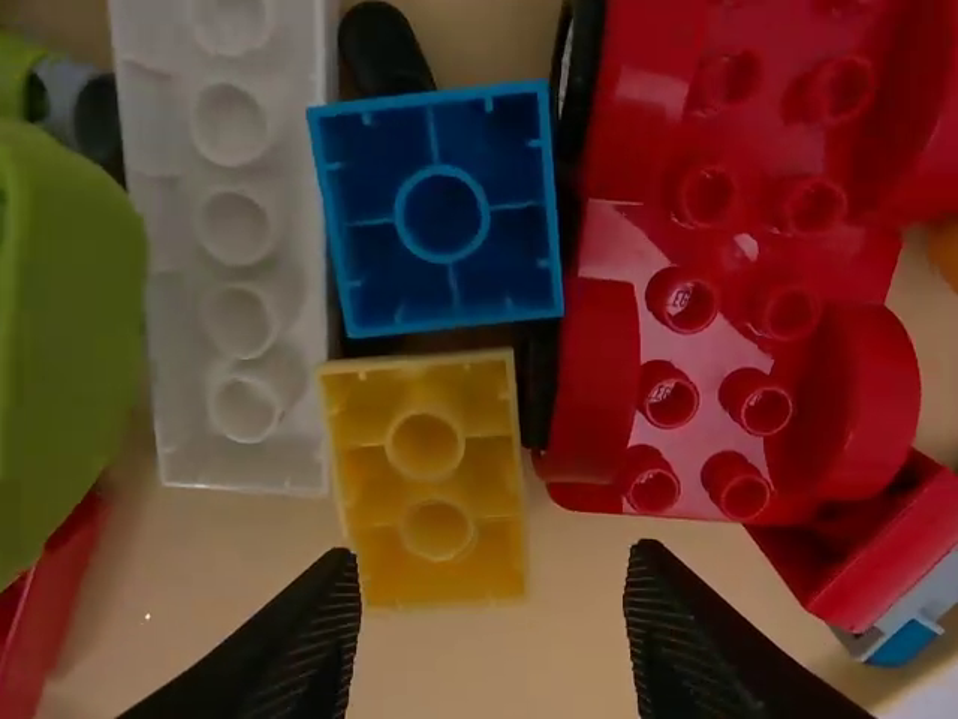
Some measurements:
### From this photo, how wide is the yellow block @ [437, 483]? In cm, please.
roughly 3.2 centimeters

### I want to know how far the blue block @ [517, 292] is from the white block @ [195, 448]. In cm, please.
It comes to 6.9 centimeters.

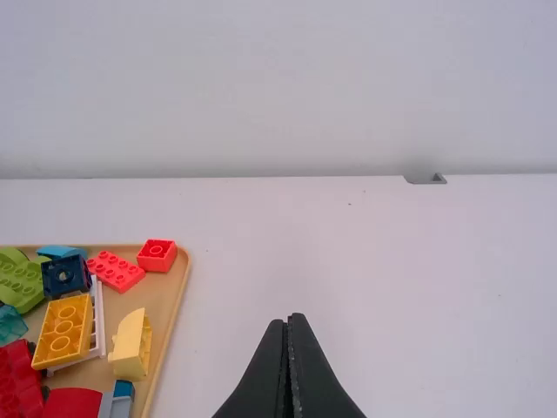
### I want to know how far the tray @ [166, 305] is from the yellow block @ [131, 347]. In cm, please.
It comes to 7.3 centimeters.

